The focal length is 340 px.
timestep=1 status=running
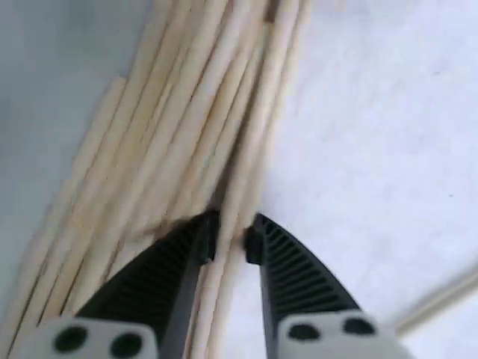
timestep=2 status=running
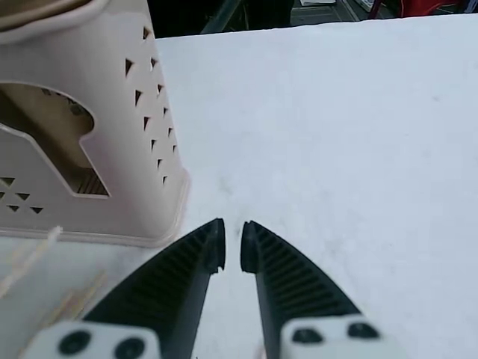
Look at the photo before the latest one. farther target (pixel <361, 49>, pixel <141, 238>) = pixel <141, 238>
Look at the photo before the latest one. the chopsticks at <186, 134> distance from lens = 4.4 inches
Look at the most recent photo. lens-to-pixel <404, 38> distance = 15.5 inches
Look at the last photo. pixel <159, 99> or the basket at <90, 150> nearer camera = the basket at <90, 150>
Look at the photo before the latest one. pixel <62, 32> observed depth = 4.0 inches
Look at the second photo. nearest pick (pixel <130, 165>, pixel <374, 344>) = pixel <374, 344>
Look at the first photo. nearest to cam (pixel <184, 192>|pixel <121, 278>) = pixel <121, 278>
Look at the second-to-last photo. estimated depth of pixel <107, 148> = 4.5 inches
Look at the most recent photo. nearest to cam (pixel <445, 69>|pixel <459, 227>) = pixel <459, 227>
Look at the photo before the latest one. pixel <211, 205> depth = 4.9 inches
